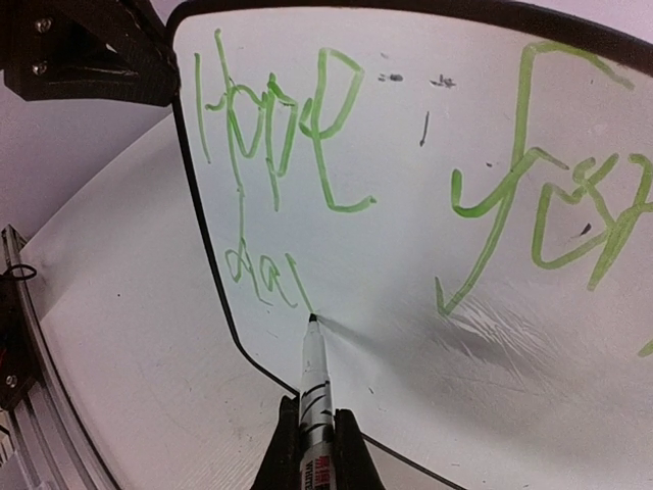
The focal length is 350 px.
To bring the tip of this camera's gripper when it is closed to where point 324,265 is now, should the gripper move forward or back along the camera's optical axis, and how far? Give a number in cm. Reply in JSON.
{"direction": "forward", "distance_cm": 3.1}

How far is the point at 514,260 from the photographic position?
79 mm

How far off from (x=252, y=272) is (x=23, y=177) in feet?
1.562

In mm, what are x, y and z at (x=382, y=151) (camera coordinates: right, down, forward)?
(16, -24, 88)

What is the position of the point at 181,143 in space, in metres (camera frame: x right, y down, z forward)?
(-0.059, -0.044, 0.138)

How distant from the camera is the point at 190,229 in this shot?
0.345 metres

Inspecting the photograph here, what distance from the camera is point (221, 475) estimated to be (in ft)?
0.660

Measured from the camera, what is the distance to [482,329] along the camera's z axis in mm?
97

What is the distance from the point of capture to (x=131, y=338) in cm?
28.0

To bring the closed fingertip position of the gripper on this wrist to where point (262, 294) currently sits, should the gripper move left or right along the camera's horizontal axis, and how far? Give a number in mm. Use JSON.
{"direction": "left", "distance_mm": 29}

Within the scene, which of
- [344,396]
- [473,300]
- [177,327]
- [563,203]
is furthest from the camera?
[177,327]

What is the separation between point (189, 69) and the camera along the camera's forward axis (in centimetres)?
11.2

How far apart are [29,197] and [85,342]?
0.959 ft

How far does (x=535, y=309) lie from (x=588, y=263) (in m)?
0.021

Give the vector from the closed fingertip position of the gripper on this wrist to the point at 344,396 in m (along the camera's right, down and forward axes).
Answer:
(0.011, 0.028, 0.080)

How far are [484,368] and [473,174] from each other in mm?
67

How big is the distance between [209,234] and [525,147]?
0.467 feet

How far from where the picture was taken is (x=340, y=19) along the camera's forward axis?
2.86 inches

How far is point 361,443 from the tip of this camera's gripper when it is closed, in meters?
0.018

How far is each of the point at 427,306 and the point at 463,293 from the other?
15mm

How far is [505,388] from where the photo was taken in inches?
4.03

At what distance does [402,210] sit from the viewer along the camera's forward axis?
9.3 centimetres

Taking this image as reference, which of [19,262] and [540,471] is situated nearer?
[540,471]

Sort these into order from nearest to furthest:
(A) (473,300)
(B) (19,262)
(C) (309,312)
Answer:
1. (A) (473,300)
2. (C) (309,312)
3. (B) (19,262)

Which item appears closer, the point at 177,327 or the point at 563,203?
the point at 563,203

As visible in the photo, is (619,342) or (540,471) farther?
(540,471)

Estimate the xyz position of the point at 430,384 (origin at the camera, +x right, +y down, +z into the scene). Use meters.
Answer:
(0.043, 0.054, 0.126)
